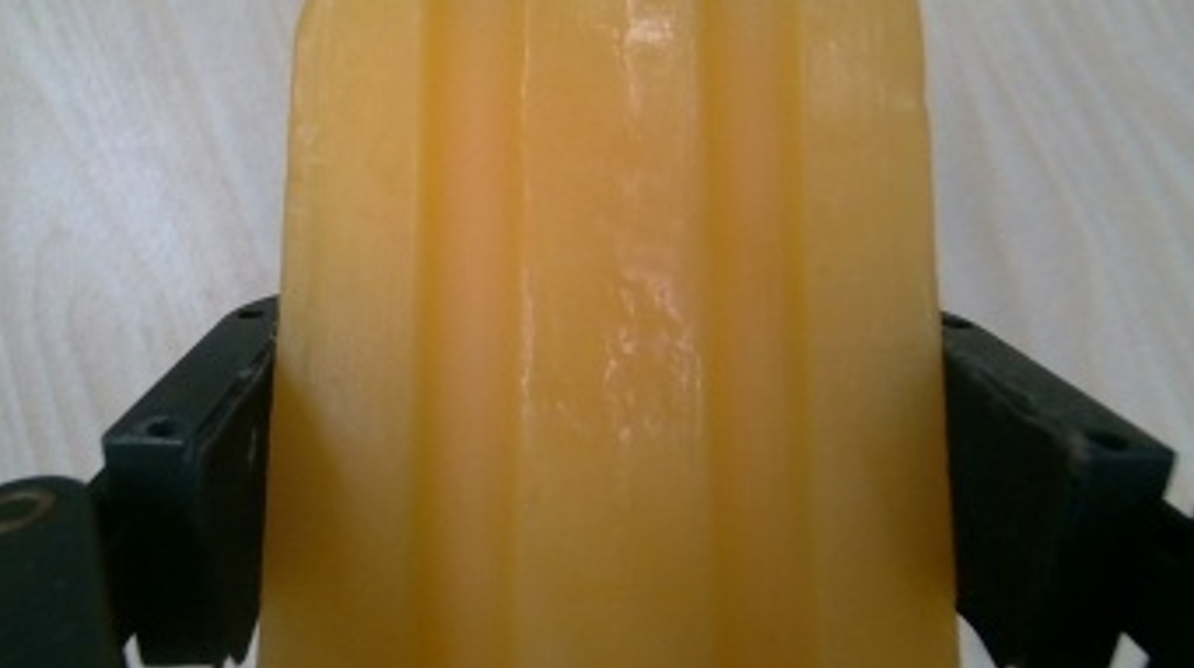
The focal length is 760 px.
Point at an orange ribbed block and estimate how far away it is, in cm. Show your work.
Position in the image: (611, 480)
Opposite edges: (285, 318), (936, 318)
Apparent size = 936 - 285 = 651 px
Actual size ~ 6.9 cm
Depth = focal length * actual size / apparent size = 760 * 6.9 / 651 = 8.1 cm
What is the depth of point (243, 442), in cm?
7.2
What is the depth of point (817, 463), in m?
0.08
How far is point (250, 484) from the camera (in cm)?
7.4
